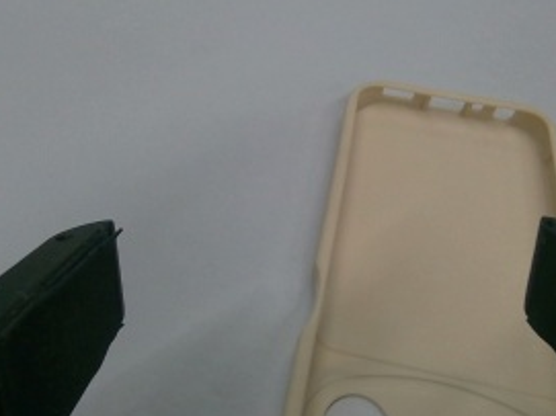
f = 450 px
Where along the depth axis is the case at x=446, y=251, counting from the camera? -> 14.7cm.
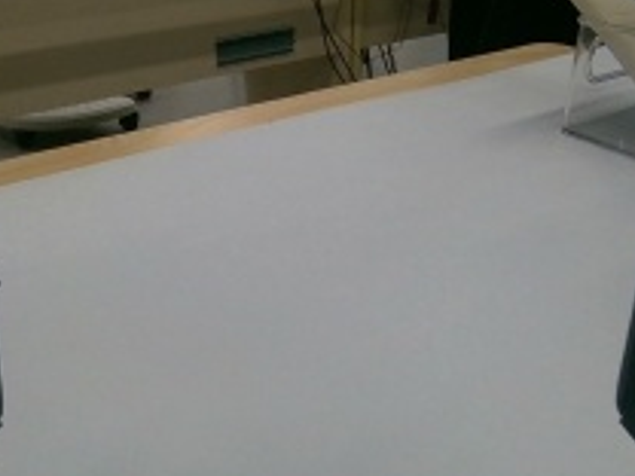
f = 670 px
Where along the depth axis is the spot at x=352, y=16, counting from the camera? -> 165.4cm.
